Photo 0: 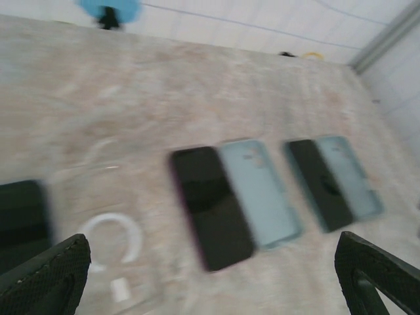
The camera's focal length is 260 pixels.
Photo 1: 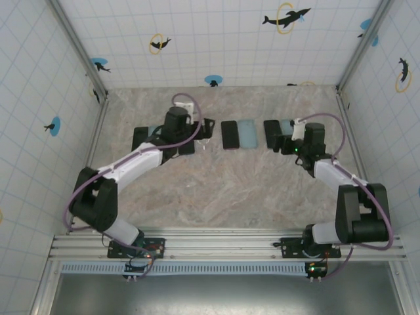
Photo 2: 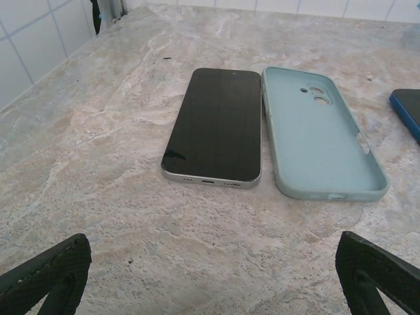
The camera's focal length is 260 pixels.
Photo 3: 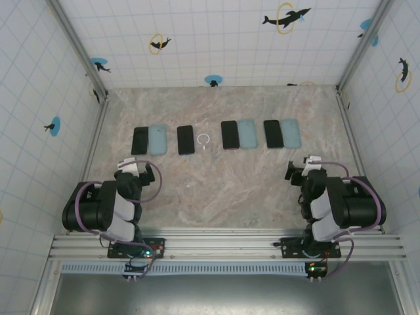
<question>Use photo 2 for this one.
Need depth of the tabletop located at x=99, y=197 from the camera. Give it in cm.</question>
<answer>16.8 cm</answer>
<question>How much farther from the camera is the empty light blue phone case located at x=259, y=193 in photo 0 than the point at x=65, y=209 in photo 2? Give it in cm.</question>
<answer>18.6 cm</answer>
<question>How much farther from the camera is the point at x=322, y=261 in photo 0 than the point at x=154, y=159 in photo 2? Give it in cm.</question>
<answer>13.9 cm</answer>
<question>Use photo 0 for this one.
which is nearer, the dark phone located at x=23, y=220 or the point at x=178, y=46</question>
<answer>the dark phone located at x=23, y=220</answer>
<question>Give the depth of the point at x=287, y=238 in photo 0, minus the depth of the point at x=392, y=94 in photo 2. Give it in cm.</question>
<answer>8.5 cm</answer>
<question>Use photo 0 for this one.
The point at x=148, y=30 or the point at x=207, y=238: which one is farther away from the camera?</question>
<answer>the point at x=148, y=30</answer>
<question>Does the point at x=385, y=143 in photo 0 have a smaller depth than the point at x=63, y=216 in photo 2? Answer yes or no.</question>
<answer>no</answer>
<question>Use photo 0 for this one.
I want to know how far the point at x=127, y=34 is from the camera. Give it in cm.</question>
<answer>40.3 cm</answer>
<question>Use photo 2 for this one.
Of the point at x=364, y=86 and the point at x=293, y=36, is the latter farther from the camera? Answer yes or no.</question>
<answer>yes</answer>
